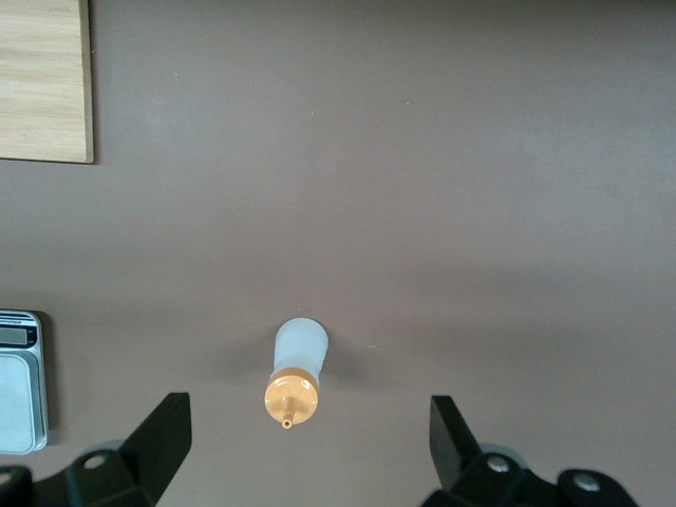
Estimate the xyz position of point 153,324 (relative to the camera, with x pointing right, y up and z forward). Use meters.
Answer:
(-0.257, -0.095, 0.558)

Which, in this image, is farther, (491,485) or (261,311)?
(261,311)

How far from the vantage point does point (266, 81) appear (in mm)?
501

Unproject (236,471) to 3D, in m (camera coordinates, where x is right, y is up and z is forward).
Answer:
(-0.153, -0.317, 0.594)

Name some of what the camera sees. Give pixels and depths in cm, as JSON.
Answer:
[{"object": "sauce bottle", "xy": [295, 373], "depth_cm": 40.6}]

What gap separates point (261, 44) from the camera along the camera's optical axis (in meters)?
0.494

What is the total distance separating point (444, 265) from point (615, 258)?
0.223m

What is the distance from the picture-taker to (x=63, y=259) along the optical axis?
21.49 inches

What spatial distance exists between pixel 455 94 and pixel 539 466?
0.527 meters

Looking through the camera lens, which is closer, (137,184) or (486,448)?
(137,184)

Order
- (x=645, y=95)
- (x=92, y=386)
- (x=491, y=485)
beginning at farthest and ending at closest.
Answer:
(x=92, y=386) > (x=645, y=95) > (x=491, y=485)

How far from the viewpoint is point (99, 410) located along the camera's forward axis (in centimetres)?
58.2

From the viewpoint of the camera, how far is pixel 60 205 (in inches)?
21.00

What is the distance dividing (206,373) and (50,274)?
9.86 inches

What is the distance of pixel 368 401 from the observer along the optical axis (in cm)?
57.0

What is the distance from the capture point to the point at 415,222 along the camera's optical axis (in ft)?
1.727

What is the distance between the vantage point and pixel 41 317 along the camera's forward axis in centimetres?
56.1

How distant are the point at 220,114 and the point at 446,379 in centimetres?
46.0
